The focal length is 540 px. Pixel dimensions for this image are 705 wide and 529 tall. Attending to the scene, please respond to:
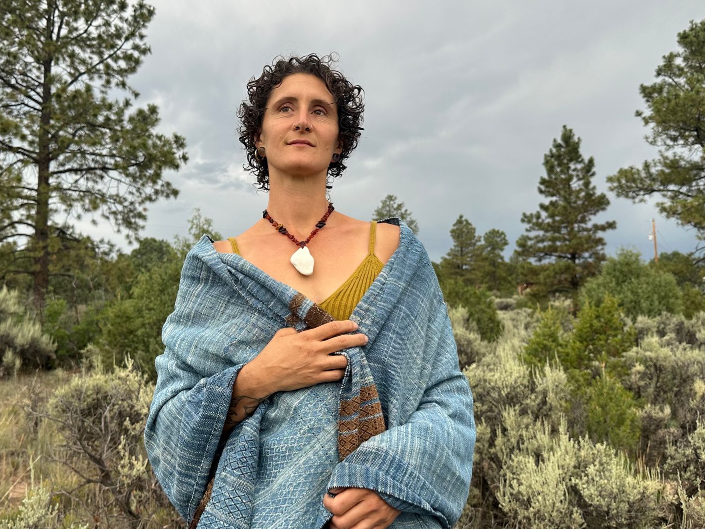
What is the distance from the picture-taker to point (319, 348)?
154 centimetres

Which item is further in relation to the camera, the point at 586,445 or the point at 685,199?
the point at 685,199

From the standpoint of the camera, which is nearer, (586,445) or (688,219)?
(586,445)

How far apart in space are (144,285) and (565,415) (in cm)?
542

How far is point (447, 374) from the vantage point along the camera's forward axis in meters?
1.84

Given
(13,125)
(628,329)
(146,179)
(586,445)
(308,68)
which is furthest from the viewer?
(146,179)

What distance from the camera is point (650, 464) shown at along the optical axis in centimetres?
451

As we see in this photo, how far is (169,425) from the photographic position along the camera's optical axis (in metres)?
1.65

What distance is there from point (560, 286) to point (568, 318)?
18.2 meters

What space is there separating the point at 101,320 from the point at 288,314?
7573mm

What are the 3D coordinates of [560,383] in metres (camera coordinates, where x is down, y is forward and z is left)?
(1.05, 5.04, -1.81)

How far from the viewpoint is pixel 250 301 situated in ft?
5.62

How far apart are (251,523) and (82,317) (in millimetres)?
12213

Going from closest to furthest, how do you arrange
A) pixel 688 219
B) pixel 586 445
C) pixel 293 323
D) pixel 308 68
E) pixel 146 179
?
pixel 293 323, pixel 308 68, pixel 586 445, pixel 146 179, pixel 688 219

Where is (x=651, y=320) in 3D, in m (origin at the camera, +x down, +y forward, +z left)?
(1.05, 10.99, -5.63)

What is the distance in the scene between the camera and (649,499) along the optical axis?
131 inches

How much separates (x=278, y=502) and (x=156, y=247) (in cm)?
3201

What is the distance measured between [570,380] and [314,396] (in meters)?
4.18

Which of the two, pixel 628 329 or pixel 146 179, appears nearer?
pixel 628 329

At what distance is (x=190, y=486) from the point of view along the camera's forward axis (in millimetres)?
1623

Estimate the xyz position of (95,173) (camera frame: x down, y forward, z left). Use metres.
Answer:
(-2.47, 14.10, 6.99)

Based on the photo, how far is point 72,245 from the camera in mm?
13758

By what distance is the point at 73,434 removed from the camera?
3.51 metres
